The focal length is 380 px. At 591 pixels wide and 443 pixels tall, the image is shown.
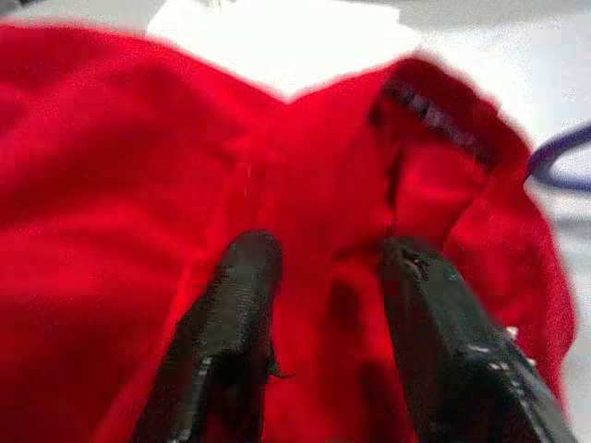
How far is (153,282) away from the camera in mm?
102

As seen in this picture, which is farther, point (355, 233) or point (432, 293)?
point (355, 233)

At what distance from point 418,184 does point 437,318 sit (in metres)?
0.073

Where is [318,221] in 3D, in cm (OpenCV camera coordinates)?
(0.7, -0.1, 11.4)

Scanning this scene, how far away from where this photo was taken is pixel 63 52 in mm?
122

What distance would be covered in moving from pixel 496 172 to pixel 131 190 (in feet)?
0.396

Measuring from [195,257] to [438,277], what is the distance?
0.232ft

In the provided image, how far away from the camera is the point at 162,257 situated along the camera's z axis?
0.109 m

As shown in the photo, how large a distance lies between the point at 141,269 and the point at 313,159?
2.32 inches

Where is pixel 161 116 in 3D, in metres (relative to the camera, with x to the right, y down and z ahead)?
(-0.045, -0.036, 0.125)

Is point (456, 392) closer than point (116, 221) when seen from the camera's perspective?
Yes

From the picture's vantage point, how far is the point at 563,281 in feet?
0.347

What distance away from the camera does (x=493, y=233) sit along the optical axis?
11.5 centimetres

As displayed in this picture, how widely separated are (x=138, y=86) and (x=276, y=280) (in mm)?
87

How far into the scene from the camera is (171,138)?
0.126m

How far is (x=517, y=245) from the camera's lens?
0.370ft

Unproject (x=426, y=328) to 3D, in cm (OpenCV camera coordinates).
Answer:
(2.3, 1.9, 6.7)

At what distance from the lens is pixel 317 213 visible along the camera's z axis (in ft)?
0.373

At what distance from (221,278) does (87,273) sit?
4.4 cm

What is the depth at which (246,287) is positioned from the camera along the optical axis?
0.227 feet

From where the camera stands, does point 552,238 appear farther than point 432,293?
Yes
